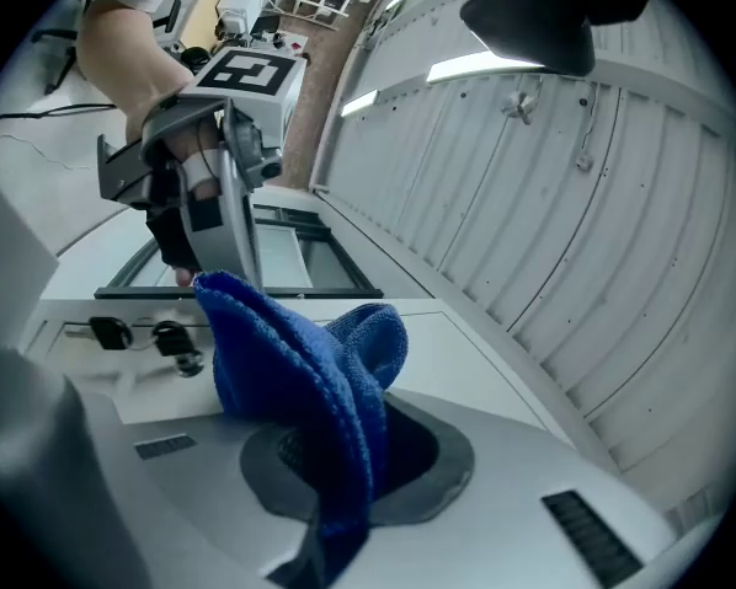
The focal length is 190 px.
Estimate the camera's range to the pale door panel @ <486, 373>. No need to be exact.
About 18 cm
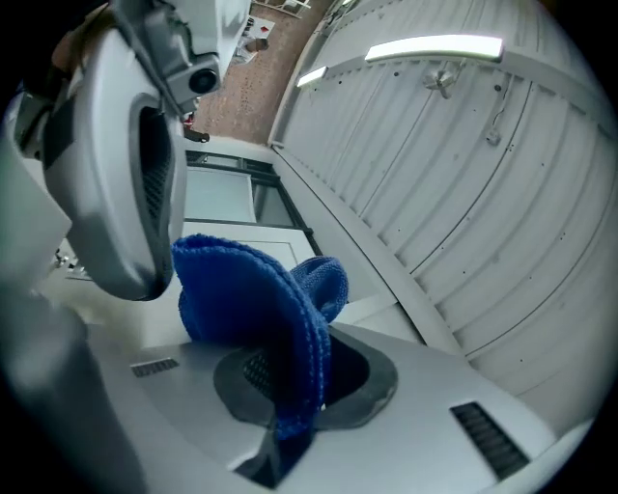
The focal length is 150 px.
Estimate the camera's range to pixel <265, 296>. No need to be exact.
About 8 cm
